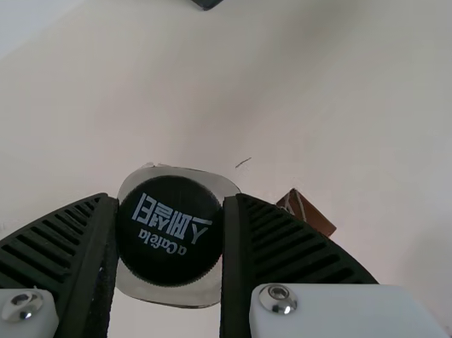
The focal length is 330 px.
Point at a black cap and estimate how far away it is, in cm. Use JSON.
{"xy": [170, 215], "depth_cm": 11.6}
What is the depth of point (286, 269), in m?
0.09
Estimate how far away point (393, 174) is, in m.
0.35
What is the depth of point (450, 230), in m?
0.33
